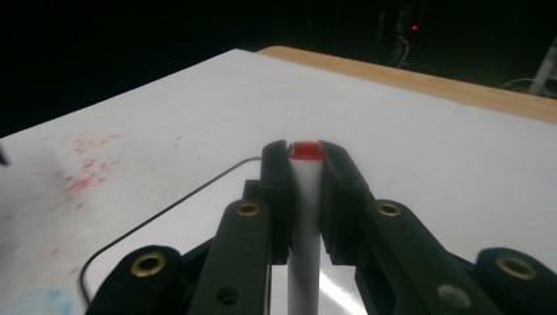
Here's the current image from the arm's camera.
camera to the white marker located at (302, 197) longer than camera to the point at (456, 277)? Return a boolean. True
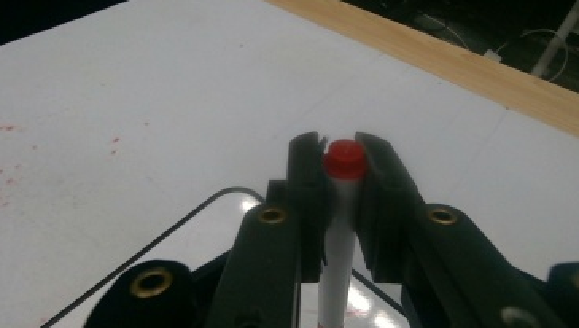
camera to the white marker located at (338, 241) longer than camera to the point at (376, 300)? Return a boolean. False
